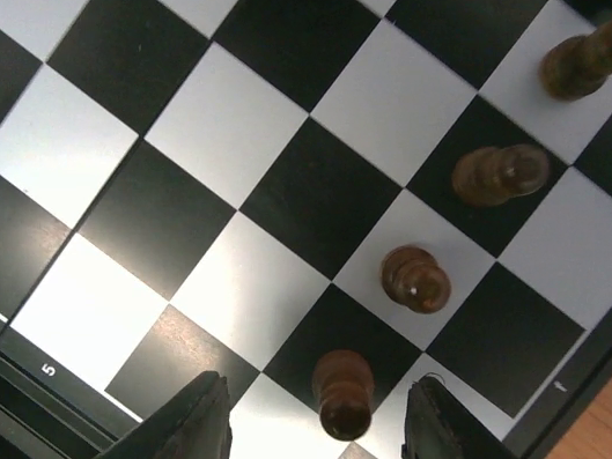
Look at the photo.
1. Measure how far the chessboard at (x=194, y=152) is from the gripper's fingertips.
7.1 cm
2. Could you tell me the side and height adjustment to line the gripper up with the dark pawn at (x=575, y=68)?
5.9 cm right, 6.2 cm up
3. Along the gripper's pointing direction, how far is the fingertip plane from the dark pawn at (x=575, y=68)?
4.4 cm
